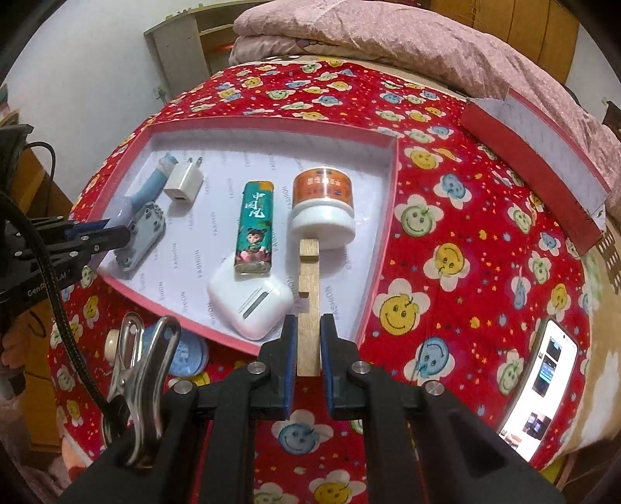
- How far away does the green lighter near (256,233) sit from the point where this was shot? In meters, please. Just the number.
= 0.15
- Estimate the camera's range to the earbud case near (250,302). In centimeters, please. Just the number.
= 14
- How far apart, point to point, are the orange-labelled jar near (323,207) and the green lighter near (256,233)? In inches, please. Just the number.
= 2
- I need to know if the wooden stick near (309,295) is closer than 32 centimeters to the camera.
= Yes.
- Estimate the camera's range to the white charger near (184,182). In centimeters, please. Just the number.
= 18
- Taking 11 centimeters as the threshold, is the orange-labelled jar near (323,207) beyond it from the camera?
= Yes.
